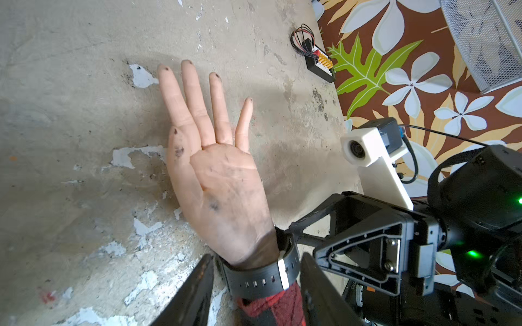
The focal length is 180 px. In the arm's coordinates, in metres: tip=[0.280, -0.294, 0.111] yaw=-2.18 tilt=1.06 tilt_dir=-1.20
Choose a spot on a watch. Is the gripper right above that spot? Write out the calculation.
Watch: pixel (256, 283)
Where the gripper would land: (179, 249)
Error right in the image ≈ 0.042 m
Error up in the image ≈ -0.023 m
Image right, in the arm's axes = (cos(yaw), sin(yaw)) = (cos(-2.18), sin(-2.18)) = (-0.572, -0.820)
Image up, in the arm's axes = (-sin(yaw), cos(yaw)) = (0.820, -0.572)
Move = error right · image right + error up · image up = 0.042 · (-0.572, -0.820) + (-0.023) · (0.820, -0.572) = (-0.043, -0.021) m
Target = tip + move = (0.280, -0.294) + (-0.043, -0.021) = (0.237, -0.315) m
Length of the move = √((-0.043)² + (-0.021)²) = 0.048 m
Lined up (within 0.02 m)? 0.048 ≥ 0.02, so no
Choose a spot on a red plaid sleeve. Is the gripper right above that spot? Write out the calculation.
Red plaid sleeve: pixel (278, 310)
Where the gripper would land: (179, 249)
Error right in the image ≈ 0.079 m
Error up in the image ≈ -0.051 m
Image right, in the arm's axes = (cos(yaw), sin(yaw)) = (cos(-2.18), sin(-2.18)) = (-0.572, -0.820)
Image up, in the arm's axes = (-sin(yaw), cos(yaw)) = (0.820, -0.572)
Move = error right · image right + error up · image up = 0.079 · (-0.572, -0.820) + (-0.051) · (0.820, -0.572) = (-0.087, -0.036) m
Target = tip + move = (0.280, -0.294) + (-0.087, -0.036) = (0.193, -0.330) m
Length of the move = √((-0.087)² + (-0.036)²) = 0.094 m
Lined up (within 0.02 m)? 0.094 ≥ 0.02, so no
